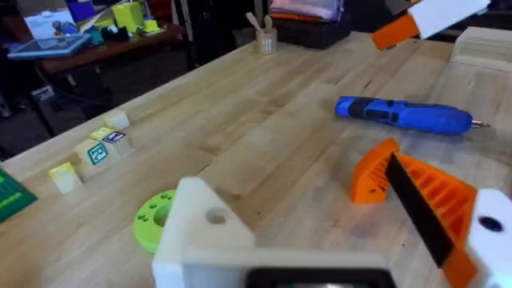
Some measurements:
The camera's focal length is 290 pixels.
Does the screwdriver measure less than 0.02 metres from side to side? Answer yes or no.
No
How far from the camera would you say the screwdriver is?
Close to 0.456 metres.
